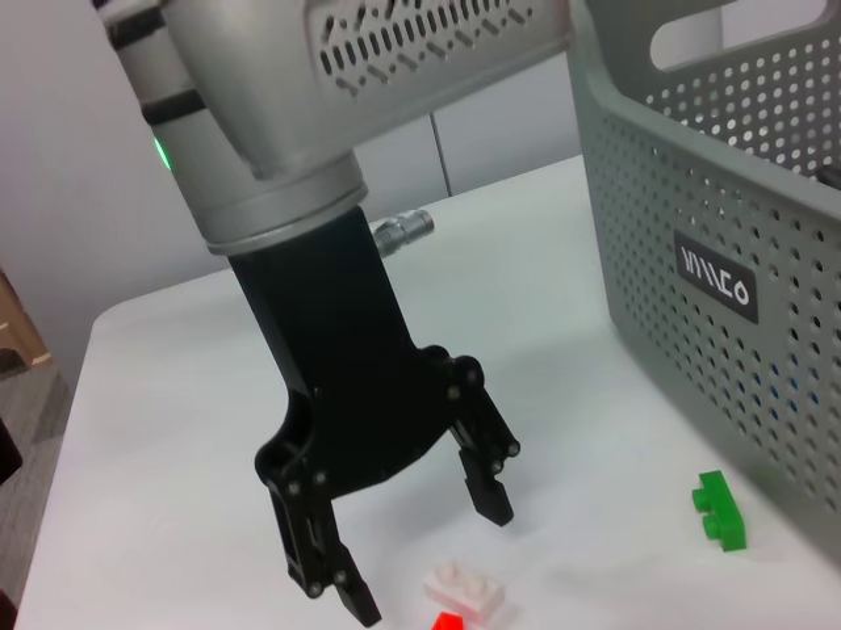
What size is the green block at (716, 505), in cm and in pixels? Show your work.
True span: about 3.2 cm
Edges: (704, 474), (733, 549)
Apparent span = sqrt((733 - 704)^2 + (549 - 474)^2) = 80 px
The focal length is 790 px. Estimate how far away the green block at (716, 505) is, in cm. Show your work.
Distance = focal length * true span / apparent span = 790 * 3.2 / 80 = 31.6 cm
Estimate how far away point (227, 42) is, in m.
0.213
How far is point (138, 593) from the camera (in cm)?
38.1
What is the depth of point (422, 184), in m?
0.722
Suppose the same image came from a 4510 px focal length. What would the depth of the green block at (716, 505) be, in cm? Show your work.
Distance = focal length * true span / apparent span = 4510 * 3.2 / 80 = 180.4 cm
